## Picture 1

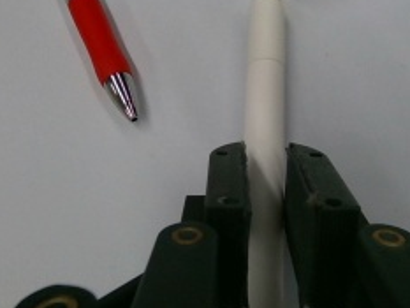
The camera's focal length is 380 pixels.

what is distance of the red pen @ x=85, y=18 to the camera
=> 13.7cm.
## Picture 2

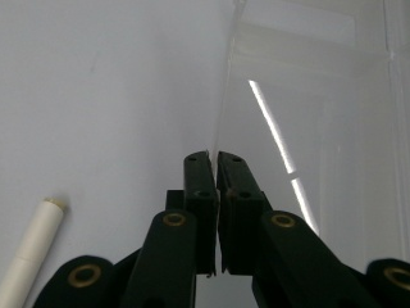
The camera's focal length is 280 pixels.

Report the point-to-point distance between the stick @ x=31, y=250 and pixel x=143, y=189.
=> 6.1cm.
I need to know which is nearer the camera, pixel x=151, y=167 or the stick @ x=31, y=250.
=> The stick @ x=31, y=250.
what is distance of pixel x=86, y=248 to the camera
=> 13.5cm.
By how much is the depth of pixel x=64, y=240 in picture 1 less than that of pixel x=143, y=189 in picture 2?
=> 3.0cm.
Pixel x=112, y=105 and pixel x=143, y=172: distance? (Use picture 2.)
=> 4.5cm.
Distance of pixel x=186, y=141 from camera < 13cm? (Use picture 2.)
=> No.
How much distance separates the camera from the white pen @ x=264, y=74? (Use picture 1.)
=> 11.4cm.
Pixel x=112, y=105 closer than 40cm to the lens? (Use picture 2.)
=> Yes.
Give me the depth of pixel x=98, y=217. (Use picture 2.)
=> 14.1cm.
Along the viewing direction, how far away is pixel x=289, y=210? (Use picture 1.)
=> 8.7cm.
